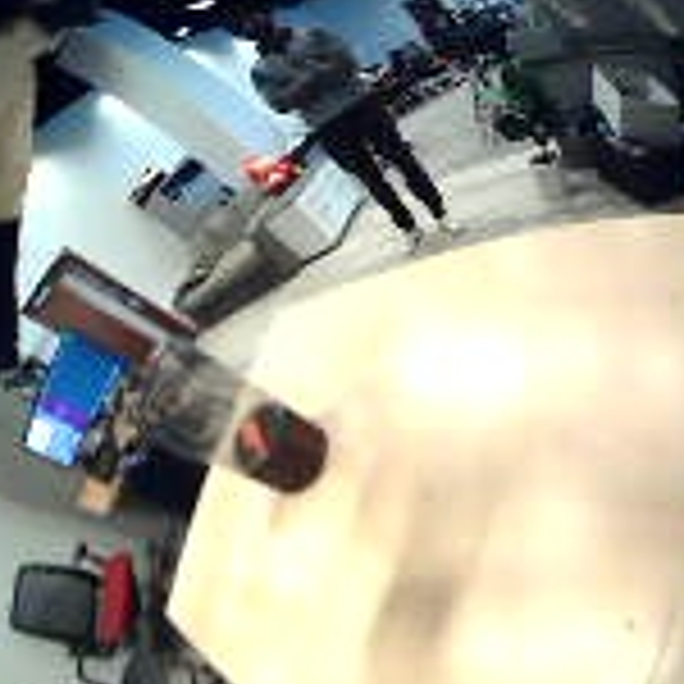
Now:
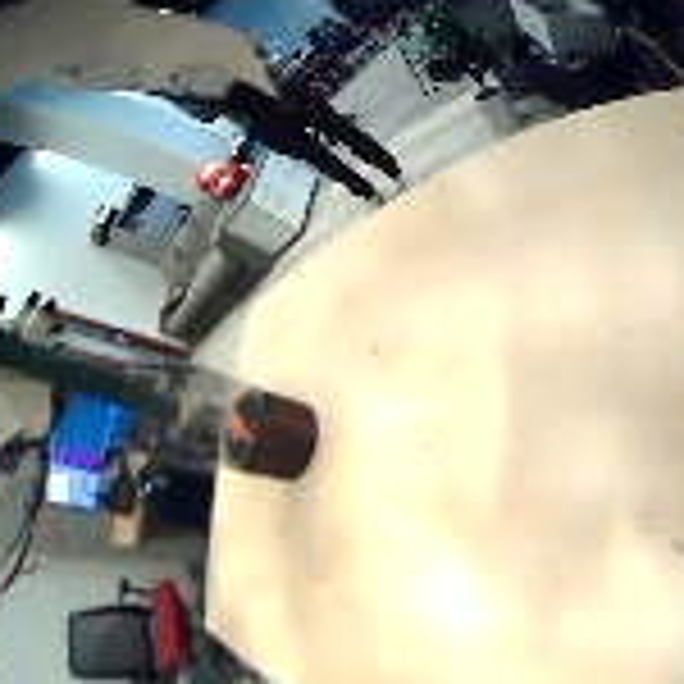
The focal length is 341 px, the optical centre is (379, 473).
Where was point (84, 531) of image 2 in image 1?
[54, 485]
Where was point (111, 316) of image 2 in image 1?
[129, 278]
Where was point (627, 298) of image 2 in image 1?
[629, 401]
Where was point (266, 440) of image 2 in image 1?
[277, 454]
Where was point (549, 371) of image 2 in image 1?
[547, 451]
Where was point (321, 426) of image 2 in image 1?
[330, 451]
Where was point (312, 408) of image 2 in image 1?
[326, 433]
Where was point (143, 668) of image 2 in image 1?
[84, 636]
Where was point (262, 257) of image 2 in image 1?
[291, 260]
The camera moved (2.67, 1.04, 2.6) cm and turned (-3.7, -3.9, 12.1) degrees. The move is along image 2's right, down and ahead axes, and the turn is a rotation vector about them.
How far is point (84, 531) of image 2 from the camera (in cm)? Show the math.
Match in image 1: (54, 485)
Lens distortion: too large to triangulate
Depth ≈ 187.4 cm
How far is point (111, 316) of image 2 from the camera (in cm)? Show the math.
Match in image 1: (129, 278)
Lens distortion: too large to triangulate
Depth ≈ 287.8 cm
